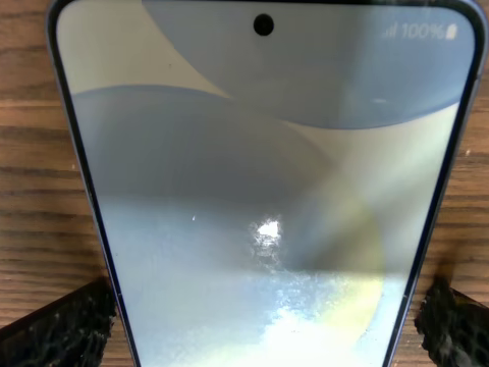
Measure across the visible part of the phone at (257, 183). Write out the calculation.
Physical size ~ 8.4 cm
Opposite edges: (86, 183), (446, 183)
Apparent size = 446 - 86 = 360 px
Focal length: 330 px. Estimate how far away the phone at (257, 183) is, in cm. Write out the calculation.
Depth = focal length * physical size / apparent size = 330 * 8.4 / 360 = 7.7 cm
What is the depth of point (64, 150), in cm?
7.5
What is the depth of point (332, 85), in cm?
6.4
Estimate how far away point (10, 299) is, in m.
0.10
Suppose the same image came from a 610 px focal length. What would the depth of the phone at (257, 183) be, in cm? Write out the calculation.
Depth = focal length * physical size / apparent size = 610 * 8.4 / 360 = 14.2 cm
